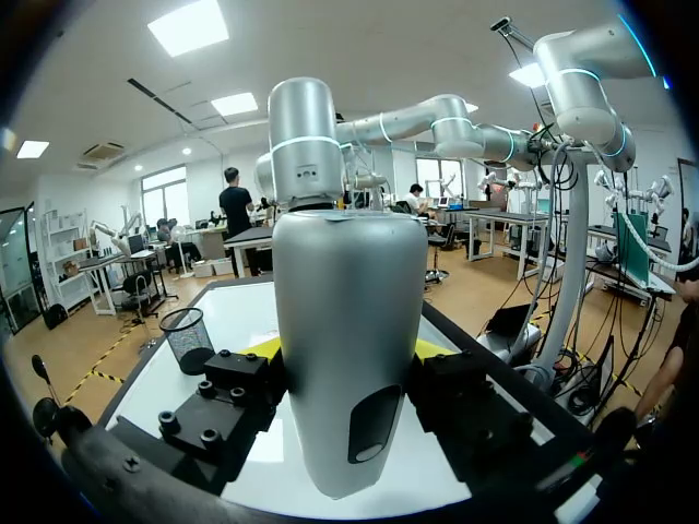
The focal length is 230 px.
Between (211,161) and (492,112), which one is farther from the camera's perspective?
(211,161)

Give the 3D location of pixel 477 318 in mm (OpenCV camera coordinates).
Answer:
(1108, 544, 1710)

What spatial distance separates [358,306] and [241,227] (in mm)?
2831

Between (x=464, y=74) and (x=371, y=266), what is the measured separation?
11.174ft

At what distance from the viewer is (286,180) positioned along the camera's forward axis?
0.268m

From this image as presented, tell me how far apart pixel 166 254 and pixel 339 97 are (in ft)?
15.135

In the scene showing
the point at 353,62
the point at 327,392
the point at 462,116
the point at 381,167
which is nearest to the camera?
the point at 327,392

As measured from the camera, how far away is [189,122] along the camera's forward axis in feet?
8.423

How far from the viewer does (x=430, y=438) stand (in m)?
0.181

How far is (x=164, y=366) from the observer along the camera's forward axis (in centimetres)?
29.0

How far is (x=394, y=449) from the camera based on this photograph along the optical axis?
17.5 cm

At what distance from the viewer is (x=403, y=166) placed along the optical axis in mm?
5065

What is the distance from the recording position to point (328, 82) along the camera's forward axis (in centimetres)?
244.5

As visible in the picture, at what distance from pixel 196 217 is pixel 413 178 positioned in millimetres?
5392

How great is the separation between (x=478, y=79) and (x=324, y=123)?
3.333m

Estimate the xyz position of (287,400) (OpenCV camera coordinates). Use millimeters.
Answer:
(-83, 198, 261)

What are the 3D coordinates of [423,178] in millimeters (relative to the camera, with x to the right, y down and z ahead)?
(1765, -1818, 5078)

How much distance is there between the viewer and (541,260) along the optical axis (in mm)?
2278

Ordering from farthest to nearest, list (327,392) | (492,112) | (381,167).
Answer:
(381,167), (492,112), (327,392)

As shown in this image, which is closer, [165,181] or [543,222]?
[543,222]

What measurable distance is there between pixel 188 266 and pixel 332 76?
4.342 metres

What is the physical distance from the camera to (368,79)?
240.8 cm
